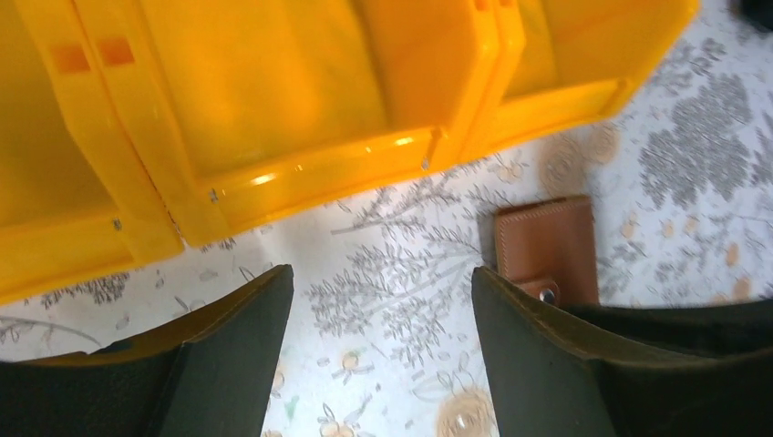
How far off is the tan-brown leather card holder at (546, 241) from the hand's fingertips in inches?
4.9 inches
